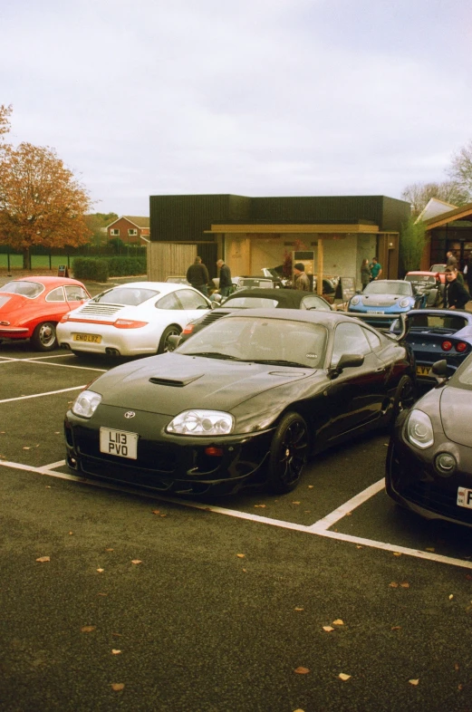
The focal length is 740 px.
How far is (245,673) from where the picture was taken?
319 cm

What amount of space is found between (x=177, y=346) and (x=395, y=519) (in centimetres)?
293

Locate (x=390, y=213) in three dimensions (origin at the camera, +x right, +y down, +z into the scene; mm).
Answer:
(9074, -8358, 43344)

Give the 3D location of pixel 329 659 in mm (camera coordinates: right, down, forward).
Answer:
(419, 1365, 3324)

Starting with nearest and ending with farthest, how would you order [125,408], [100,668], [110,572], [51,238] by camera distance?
1. [100,668]
2. [110,572]
3. [125,408]
4. [51,238]

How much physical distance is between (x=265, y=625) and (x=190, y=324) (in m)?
9.00

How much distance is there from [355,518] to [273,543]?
0.83m

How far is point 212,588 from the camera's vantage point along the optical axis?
403 cm

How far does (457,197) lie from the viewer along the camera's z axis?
68.9 metres

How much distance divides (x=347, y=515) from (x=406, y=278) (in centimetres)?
2724

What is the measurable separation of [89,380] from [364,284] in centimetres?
2285

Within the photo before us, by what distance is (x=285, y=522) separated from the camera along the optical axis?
5.15 m

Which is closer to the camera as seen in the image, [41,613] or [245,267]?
[41,613]

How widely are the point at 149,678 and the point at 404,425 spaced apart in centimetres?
276

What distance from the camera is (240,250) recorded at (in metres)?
38.8

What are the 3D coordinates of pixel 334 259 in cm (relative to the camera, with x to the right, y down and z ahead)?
(530, -517, 3969)

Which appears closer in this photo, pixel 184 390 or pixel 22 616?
pixel 22 616

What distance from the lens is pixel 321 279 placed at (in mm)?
30078

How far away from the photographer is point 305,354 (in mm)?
6566

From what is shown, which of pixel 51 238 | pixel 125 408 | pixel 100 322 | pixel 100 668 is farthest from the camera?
pixel 51 238

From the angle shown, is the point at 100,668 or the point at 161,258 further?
the point at 161,258

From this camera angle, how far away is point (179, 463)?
17.0 ft

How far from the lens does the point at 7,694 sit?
3000 millimetres
